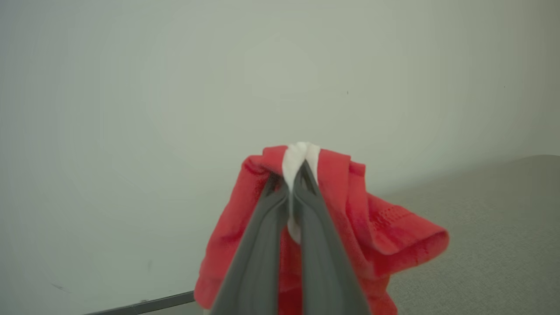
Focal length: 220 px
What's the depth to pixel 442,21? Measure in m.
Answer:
0.402 m
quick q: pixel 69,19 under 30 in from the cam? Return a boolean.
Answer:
true
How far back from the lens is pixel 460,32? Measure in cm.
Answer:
41.3 cm
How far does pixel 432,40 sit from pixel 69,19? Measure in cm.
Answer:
61.1 cm
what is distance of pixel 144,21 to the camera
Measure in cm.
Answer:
32.2 cm
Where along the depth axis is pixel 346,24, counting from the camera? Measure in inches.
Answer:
15.1 in
